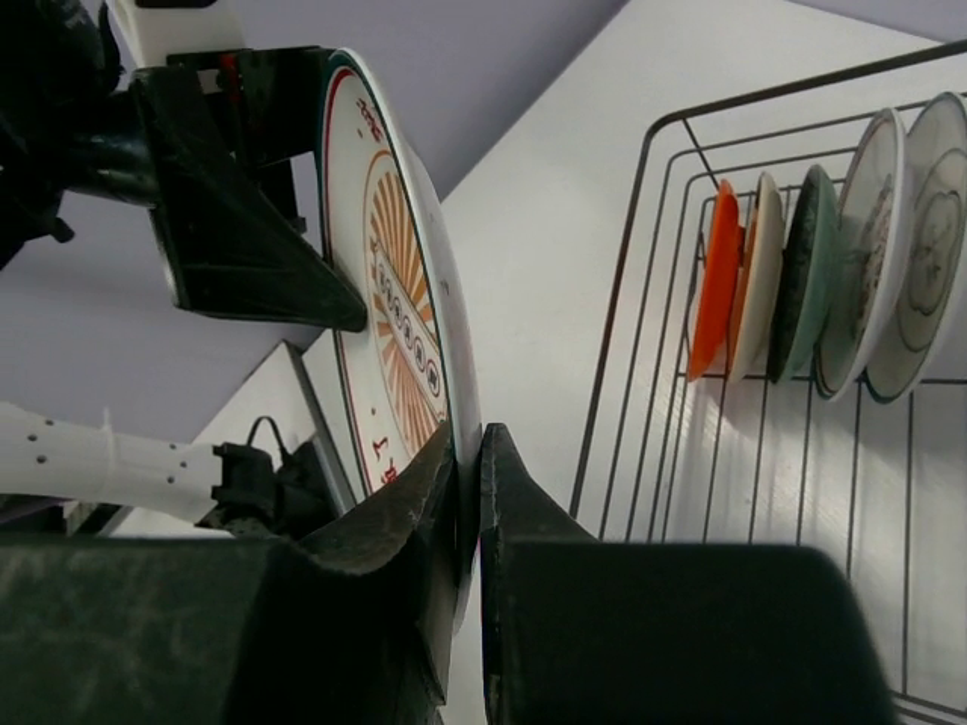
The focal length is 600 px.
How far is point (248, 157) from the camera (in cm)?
27.3
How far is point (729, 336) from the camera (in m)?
0.39
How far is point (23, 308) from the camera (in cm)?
69.0
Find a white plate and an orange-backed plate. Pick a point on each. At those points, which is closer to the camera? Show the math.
White plate: at (878, 189), depth ~ 32.8 cm
Orange-backed plate: at (727, 233), depth ~ 37.3 cm
Compare the depths: 32.8 < 37.3
Closer: white plate
